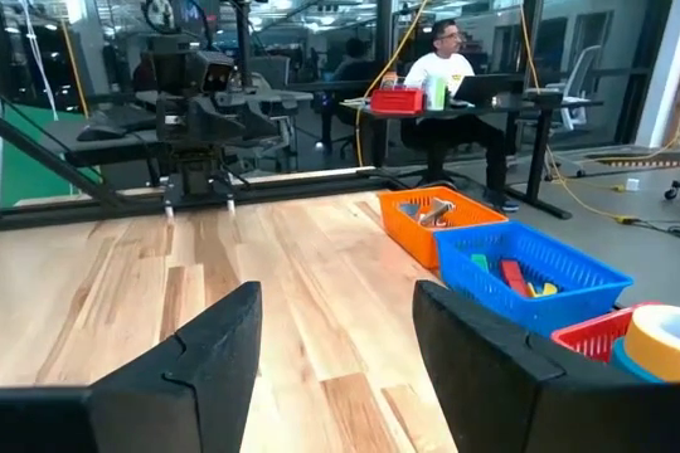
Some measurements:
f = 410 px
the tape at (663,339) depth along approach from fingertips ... 11.3 centimetres
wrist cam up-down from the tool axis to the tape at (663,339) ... down: 9.6 centimetres
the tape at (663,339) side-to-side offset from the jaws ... right: 20.9 centimetres
